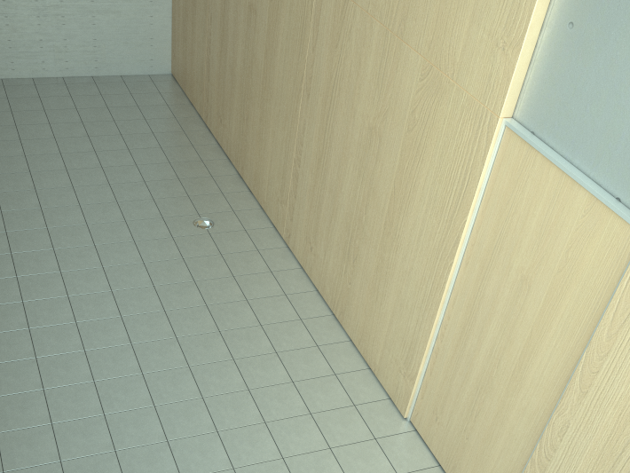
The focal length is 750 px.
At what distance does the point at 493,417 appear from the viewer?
4074 mm

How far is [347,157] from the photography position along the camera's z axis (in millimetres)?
5417

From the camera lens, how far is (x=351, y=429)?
478cm

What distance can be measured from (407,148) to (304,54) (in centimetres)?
158

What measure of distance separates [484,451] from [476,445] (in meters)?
0.08

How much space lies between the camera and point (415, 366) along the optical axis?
474 cm

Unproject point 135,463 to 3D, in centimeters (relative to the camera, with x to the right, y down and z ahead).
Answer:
(-107, 132, 427)

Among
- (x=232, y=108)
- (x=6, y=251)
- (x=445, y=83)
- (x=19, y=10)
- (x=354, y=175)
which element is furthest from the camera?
(x=19, y=10)

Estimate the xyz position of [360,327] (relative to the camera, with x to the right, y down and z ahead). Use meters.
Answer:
(0.33, 0.65, 5.42)

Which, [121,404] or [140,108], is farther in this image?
[140,108]

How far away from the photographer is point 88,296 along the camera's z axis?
5.60 meters

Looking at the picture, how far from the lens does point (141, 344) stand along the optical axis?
5.21 metres

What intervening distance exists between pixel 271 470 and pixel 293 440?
0.30 m

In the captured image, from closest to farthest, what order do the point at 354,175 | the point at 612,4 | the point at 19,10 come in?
the point at 612,4 < the point at 354,175 < the point at 19,10

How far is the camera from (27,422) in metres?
4.43

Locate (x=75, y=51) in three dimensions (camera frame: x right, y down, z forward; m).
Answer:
(-2.62, -1.96, 8.87)

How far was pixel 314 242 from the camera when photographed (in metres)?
6.04

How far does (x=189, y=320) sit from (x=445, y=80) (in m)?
2.44

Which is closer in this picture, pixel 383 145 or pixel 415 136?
pixel 415 136

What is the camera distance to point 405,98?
4.68m

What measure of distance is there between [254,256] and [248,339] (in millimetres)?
1106

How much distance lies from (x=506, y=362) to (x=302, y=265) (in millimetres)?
2635
